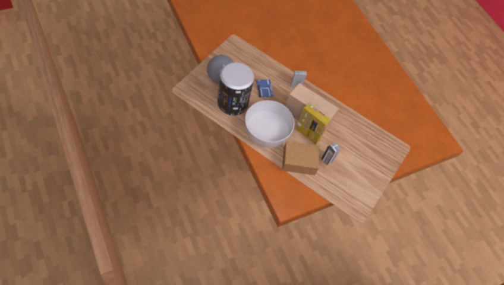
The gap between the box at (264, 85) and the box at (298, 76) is 5 centimeters.
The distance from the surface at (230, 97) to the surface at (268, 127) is 12 centimeters.
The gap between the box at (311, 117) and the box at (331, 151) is 4 centimeters.
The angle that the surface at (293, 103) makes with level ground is 90°.
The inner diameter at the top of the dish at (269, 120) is 11 centimeters.
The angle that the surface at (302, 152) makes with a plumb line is 90°.
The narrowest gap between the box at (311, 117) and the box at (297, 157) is 2 centimeters.
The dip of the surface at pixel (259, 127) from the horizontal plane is 0°.
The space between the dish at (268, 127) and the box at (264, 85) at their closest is 4 centimeters.
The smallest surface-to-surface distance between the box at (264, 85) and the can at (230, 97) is 3 centimeters.
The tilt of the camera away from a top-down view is 32°.
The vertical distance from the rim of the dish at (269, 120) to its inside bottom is 3 centimeters.
